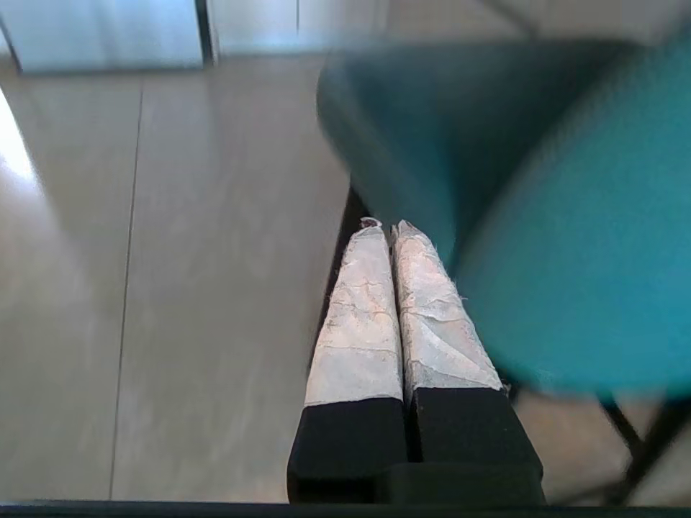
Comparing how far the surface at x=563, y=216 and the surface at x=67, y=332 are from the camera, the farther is the surface at x=67, y=332.
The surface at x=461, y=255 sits 28.6cm from the camera.
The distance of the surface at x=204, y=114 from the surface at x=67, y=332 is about 86.0cm.
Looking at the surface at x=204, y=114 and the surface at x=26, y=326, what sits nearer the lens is the surface at x=26, y=326.
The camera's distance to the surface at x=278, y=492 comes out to 72.8cm.
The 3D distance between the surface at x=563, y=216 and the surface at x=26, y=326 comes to 99.1cm.
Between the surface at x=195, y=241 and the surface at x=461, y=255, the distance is 91.0cm.
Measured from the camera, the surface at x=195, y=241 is 109.2cm away.
